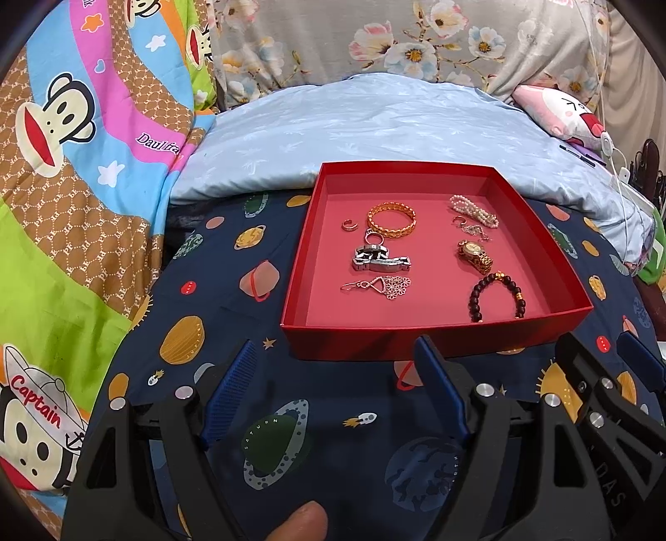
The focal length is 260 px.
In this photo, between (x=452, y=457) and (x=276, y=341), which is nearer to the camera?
(x=452, y=457)

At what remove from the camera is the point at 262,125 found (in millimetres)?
528

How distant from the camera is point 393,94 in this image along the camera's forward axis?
0.716 m

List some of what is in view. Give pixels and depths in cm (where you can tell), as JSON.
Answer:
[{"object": "monkey-print quilt", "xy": [83, 166]}, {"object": "dark bead bracelet", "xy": [497, 296]}, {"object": "flower earring", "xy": [385, 286], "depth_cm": 22.3}, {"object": "red tray", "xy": [413, 333]}, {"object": "silver watch band", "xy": [376, 257]}, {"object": "light blue pillow", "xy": [374, 125], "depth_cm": 46.0}]

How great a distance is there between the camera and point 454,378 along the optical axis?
0.077 m

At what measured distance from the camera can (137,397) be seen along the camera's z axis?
15.9cm

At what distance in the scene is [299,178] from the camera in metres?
0.332

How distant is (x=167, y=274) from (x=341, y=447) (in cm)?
27.2

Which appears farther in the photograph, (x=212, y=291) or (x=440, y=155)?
(x=440, y=155)

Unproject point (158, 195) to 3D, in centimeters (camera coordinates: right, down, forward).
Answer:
(-28.8, -12.4, 33.7)

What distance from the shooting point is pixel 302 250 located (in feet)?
0.665

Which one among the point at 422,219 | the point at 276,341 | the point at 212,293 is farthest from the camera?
the point at 422,219

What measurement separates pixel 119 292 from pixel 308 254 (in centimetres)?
28.0

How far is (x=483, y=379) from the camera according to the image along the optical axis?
15.2cm

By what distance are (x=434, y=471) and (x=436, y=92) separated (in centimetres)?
104.9

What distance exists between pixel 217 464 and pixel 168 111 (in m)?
0.688

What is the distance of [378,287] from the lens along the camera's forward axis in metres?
0.225

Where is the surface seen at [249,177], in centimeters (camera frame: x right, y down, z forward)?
(-12.0, -13.3, 33.7)
